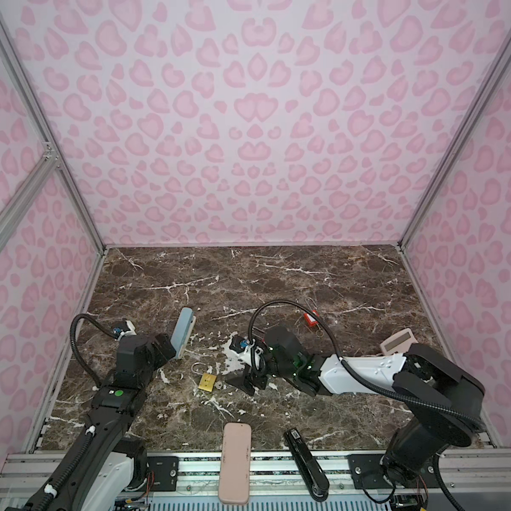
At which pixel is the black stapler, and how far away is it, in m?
(317, 482), 0.690 m
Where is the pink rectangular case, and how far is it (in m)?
(235, 473), 0.724 m
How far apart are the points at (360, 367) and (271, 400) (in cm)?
36.8
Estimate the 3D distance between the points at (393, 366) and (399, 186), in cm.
78.0
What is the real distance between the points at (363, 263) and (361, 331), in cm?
28.9
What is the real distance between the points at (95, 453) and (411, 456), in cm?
56.7
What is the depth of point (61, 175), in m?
0.993
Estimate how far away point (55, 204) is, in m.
0.991
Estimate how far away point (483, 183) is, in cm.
88.2
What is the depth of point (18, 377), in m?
0.826
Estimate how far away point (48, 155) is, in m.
0.919
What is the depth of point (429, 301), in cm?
111.6
